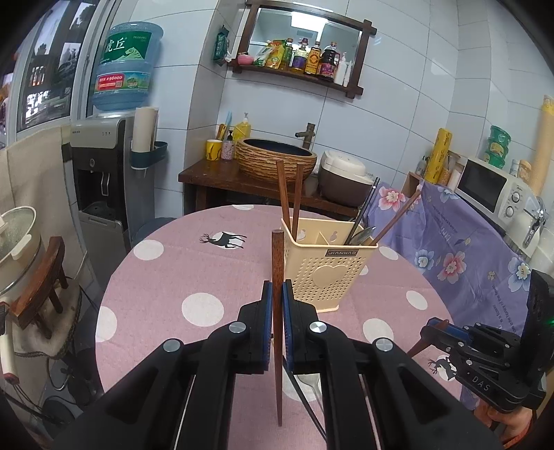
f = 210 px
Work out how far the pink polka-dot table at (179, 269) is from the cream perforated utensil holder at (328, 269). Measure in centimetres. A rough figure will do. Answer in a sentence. The direct distance between the pink polka-dot table at (179, 269) and the cream perforated utensil holder at (328, 269) works out to 28 centimeters.
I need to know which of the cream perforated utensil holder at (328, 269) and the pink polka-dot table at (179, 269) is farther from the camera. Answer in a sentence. Between the cream perforated utensil holder at (328, 269) and the pink polka-dot table at (179, 269), the one lying at greater depth is the pink polka-dot table.
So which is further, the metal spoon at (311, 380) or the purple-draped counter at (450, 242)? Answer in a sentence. In terms of distance to the camera, between the metal spoon at (311, 380) and the purple-draped counter at (450, 242) the larger belongs to the purple-draped counter.
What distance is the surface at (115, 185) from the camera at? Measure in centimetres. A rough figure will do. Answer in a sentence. Relative to the camera, the surface at (115, 185) sits at a depth of 63 centimeters.
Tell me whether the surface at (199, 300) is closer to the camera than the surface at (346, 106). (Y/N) Y
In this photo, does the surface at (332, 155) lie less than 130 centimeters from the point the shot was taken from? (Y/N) Y
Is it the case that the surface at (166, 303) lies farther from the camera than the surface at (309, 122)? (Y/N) N
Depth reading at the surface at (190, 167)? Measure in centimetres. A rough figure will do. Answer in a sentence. The camera is separated from the surface at (190, 167) by 92 centimeters.
